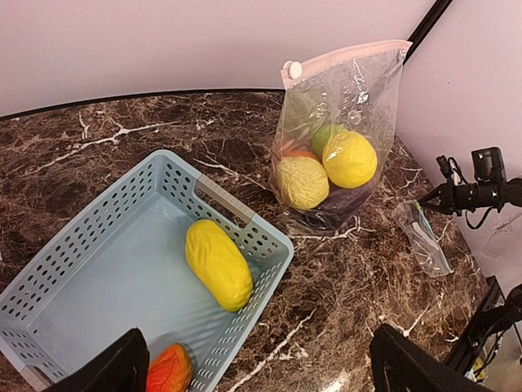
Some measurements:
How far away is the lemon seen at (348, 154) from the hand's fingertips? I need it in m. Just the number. 0.302
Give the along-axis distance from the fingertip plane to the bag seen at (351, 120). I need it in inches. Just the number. 10.8
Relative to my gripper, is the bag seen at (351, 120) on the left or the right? right
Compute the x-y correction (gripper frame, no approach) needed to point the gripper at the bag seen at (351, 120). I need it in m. 0.116 to the right / 0.042 up
